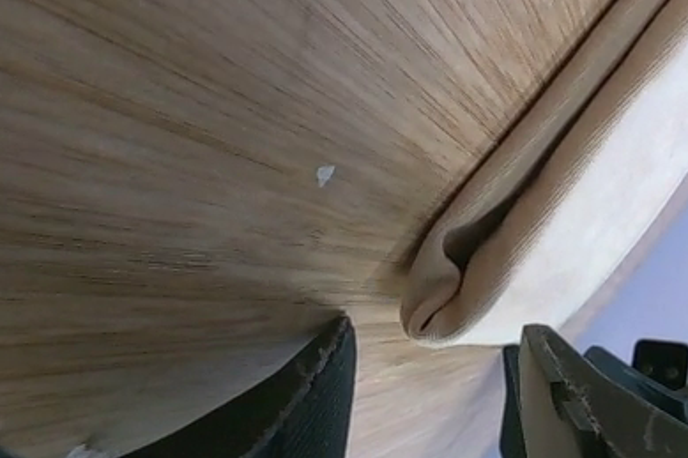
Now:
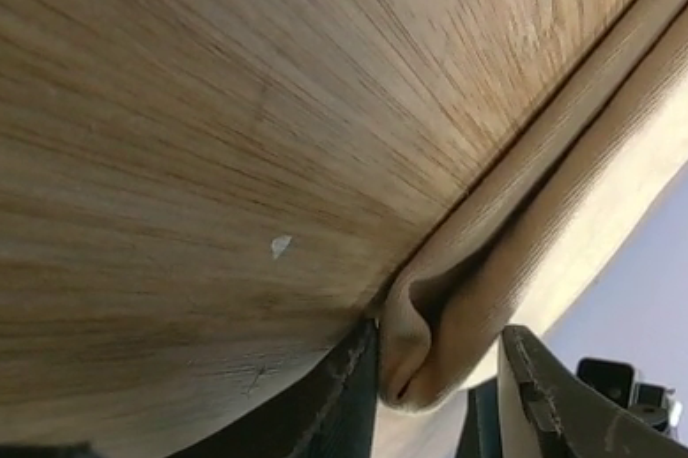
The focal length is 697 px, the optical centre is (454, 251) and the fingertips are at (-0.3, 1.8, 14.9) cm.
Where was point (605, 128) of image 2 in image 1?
[623, 77]
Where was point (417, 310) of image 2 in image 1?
[448, 256]
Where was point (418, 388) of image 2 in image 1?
[441, 318]
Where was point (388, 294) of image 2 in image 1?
[423, 242]
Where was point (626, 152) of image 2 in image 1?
[649, 103]
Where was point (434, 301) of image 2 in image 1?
[470, 249]
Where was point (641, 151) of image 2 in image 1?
[665, 109]
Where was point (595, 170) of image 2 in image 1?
[617, 119]
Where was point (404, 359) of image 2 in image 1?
[429, 297]
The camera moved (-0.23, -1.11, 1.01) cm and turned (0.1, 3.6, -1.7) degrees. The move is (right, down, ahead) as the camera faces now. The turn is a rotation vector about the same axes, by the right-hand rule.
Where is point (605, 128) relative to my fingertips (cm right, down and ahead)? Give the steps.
Same point in image 1: (623, 77)
Lens distortion: small
Without the rotation = (623, 77) rotated by (-0.1, -3.6, 1.7) degrees = (582, 85)
Parallax in y = 85 - 128 = -43 px
Pixels from centre = 85 - 251 = -166 px
Depth = (focal length * move down - pixels from centre * move ahead) / parallax = (697 * (-1.11) - (-166) * 1.01) / (-43) = (-773.67 - (-167.66)) / (-43) = -606.01 / (-43) = 14.1 cm
Right of the camera = (x - centre x) * depth / focal length = (605 - 454) * 14.1 / 697 = 3.1 cm
Down from the camera = (y - centre y) * depth / focal length = (128 - 251) * 14.1 / 697 = -2.5 cm
Offset = (right, down, depth) - fingertips = (3.1, -2.5, 14.1) - (-0.3, 1.8, 14.9) = (3.4, -4.3, -0.8) cm
Between the fingers? no
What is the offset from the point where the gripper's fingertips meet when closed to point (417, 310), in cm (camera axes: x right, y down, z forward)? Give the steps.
Same point in image 1: (448, 256)
Lens distortion: small
Without the rotation = (448, 256) rotated by (-0.1, -3.6, 1.7) degrees = (404, 256)
Parallax in y = 256 - 310 = -54 px
Pixels from centre = 256 - 251 = 5 px
Depth = (focal length * move down - pixels from centre * move ahead) / parallax = (697 * (-1.11) - 5 * 1.01) / (-54) = (-773.67 - 5.05) / (-54) = -778.72 / (-54) = 14.4 cm
Right of the camera = (x - centre x) * depth / focal length = (417 - 454) * 14.4 / 697 = -0.8 cm
Down from the camera = (y - centre y) * depth / focal length = (310 - 251) * 14.4 / 697 = 1.2 cm
Offset = (right, down, depth) - fingertips = (-0.8, 1.2, 14.4) - (-0.3, 1.8, 14.9) = (-0.5, -0.6, -0.5) cm
Between the fingers? yes
